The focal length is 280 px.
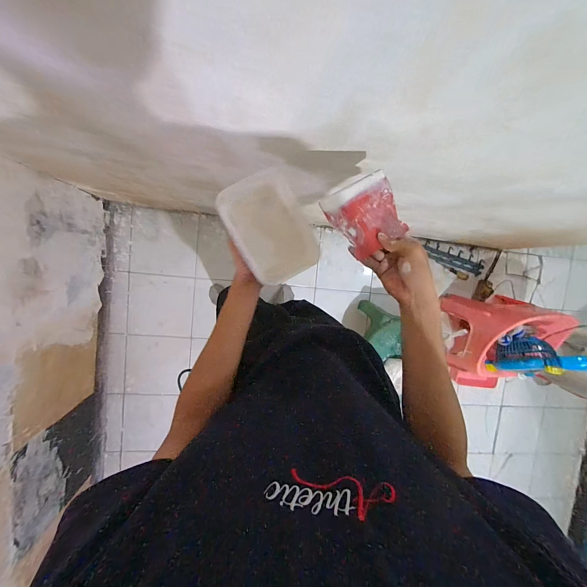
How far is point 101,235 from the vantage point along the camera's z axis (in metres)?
1.199

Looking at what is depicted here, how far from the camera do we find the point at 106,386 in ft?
4.443

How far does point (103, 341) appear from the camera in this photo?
4.311 feet

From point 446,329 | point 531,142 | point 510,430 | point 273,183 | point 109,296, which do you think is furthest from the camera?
point 510,430

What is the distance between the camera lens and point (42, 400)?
97.2 cm

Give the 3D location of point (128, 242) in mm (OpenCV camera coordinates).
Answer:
(-760, -233, 1292)

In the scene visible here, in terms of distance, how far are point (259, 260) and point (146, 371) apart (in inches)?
48.92

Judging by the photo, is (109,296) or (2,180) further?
(109,296)

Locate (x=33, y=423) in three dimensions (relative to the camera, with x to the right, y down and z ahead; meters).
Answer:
(-0.870, 0.433, 0.939)

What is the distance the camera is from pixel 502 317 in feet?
4.028

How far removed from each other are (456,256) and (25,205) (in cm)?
180.9

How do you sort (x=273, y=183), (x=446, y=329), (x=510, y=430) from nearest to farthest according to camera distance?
(x=273, y=183)
(x=446, y=329)
(x=510, y=430)

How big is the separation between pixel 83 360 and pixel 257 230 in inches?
46.07

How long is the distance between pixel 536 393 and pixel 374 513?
182.5cm

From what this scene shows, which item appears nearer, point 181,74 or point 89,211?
point 181,74

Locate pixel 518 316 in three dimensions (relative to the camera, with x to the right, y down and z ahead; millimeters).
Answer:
(950, 98, 1184)

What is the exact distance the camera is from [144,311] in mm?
1385

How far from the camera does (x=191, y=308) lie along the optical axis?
1.428 meters

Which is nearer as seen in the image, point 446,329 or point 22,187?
point 22,187

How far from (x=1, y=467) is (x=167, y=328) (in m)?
0.726

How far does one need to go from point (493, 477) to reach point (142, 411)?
201.0cm

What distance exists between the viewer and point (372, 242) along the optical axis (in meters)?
0.437

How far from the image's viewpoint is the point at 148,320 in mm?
1398
